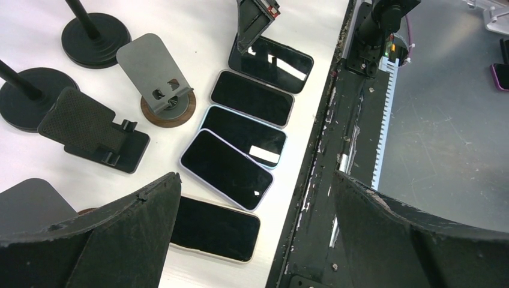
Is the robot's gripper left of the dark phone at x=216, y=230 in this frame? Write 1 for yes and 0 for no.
0
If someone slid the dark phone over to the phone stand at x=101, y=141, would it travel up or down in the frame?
up
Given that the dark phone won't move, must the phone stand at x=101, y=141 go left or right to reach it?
right
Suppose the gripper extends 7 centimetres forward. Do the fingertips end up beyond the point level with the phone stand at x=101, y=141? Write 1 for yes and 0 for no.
0
